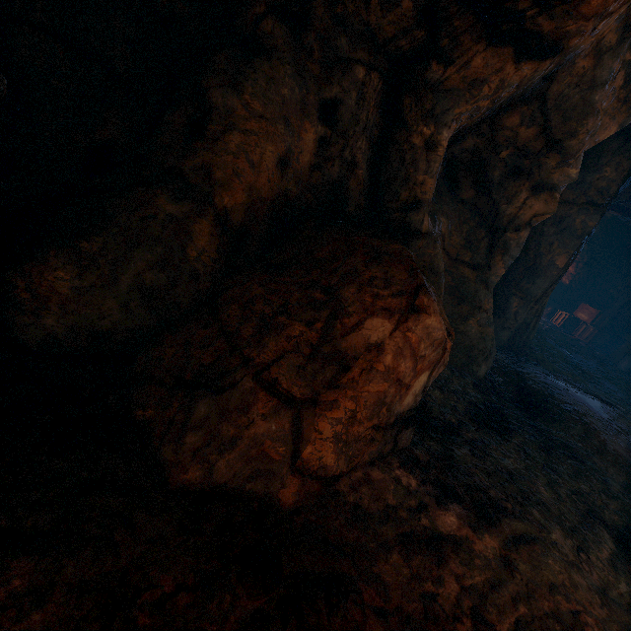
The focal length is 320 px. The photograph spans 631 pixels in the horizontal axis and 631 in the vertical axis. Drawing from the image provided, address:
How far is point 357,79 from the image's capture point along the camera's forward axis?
2.84 metres

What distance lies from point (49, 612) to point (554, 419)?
522cm

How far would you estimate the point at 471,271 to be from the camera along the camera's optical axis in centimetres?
453

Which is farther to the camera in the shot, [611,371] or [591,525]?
[611,371]

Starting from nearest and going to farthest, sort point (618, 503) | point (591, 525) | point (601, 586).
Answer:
point (601, 586) → point (591, 525) → point (618, 503)

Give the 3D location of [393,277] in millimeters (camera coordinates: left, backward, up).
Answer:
(-539, -2168, 261)

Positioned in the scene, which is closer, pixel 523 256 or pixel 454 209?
pixel 454 209

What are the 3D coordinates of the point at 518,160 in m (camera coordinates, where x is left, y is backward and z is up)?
(-2.53, -3.94, 1.94)

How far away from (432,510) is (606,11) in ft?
12.8

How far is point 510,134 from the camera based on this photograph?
11.9ft

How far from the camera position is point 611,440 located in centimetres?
415

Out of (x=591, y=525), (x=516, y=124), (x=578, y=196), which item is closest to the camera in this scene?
(x=591, y=525)

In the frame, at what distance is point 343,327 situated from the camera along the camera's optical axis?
80.6 inches

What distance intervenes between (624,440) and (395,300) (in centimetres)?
473

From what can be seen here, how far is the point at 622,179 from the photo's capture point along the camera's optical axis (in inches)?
212

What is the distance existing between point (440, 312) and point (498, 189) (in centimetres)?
264

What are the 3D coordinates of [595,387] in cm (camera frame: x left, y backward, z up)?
(-622, -699, -161)

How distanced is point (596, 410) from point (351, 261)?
17.4ft

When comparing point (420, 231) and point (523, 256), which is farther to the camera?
point (523, 256)

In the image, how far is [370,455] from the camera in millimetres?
2197

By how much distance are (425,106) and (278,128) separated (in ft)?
5.07

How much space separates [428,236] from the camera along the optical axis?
134 inches

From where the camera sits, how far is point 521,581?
1.84 metres
